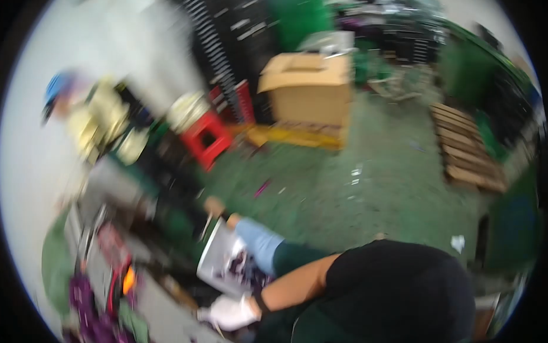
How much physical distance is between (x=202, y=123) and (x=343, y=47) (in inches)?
54.03

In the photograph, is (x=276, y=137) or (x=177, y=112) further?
(x=276, y=137)

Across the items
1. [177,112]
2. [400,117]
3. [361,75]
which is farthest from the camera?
[361,75]

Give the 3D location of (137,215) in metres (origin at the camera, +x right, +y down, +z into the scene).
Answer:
(-1.432, 0.476, 1.475)

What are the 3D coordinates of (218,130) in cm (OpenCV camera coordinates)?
(-51.6, -38.3, 161.9)

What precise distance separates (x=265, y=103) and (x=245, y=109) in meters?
0.203

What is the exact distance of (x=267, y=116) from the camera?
150.5 centimetres

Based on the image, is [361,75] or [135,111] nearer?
[135,111]

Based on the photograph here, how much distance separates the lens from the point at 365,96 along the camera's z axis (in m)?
1.705

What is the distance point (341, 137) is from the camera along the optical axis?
145.3cm

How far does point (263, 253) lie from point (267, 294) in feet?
1.025

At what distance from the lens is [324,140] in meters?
1.447

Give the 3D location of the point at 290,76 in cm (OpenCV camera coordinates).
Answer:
(10.3, -60.3, 104.2)

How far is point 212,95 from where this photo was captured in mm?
1362

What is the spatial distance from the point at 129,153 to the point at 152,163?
3.248 ft

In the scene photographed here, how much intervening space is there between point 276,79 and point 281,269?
1.080m

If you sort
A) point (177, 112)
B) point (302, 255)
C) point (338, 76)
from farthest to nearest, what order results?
point (177, 112)
point (338, 76)
point (302, 255)

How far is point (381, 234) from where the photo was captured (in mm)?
1076

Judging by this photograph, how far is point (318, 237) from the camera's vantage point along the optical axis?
1.185 m

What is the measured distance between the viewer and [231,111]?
4.934ft

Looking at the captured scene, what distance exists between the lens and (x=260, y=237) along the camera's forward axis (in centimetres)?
67.3

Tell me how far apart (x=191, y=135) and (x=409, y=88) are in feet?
7.238
